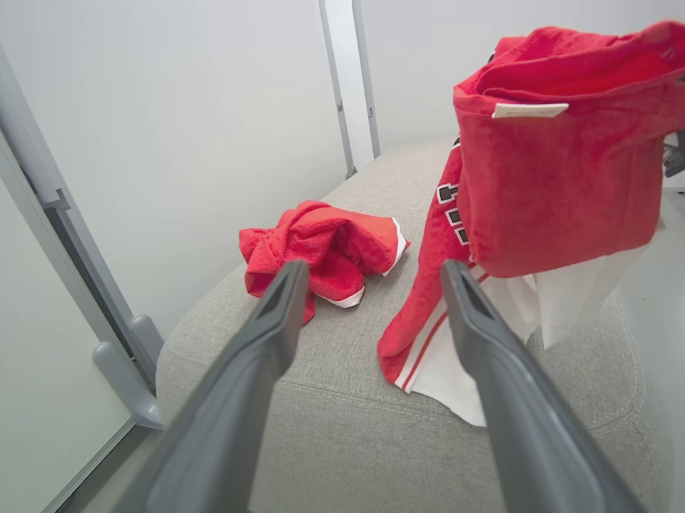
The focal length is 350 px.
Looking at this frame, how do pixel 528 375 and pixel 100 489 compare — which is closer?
pixel 528 375

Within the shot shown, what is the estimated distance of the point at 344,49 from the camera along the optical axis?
4.139 feet

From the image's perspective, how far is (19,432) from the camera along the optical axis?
0.546 metres

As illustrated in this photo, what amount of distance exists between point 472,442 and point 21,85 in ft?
2.423

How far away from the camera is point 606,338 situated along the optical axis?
0.286 meters

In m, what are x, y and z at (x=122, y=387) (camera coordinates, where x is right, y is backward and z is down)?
(-0.405, -0.688, 0.244)

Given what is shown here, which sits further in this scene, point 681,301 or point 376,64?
point 376,64

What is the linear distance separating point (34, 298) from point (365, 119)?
1.160m

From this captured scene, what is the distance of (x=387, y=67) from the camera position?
1219mm

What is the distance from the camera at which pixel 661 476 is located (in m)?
0.234

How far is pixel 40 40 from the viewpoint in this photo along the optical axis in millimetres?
539

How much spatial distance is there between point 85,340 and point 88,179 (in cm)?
27.4

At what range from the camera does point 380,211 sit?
59.6cm

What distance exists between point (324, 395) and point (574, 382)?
0.215 m

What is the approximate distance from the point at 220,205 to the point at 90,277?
1.051 ft

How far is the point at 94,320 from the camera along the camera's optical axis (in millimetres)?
645

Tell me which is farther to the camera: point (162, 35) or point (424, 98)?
point (424, 98)

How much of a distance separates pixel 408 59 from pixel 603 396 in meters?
1.213

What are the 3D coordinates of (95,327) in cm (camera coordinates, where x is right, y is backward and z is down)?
(-42.5, -64.7, 12.3)

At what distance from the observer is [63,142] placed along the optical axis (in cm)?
58.3

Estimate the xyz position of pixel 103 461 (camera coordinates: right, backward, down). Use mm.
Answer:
(-427, -662, 367)

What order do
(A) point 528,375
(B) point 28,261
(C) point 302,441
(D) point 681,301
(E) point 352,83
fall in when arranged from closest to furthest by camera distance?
(A) point 528,375 < (C) point 302,441 < (B) point 28,261 < (D) point 681,301 < (E) point 352,83

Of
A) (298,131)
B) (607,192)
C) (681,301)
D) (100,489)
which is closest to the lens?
(607,192)
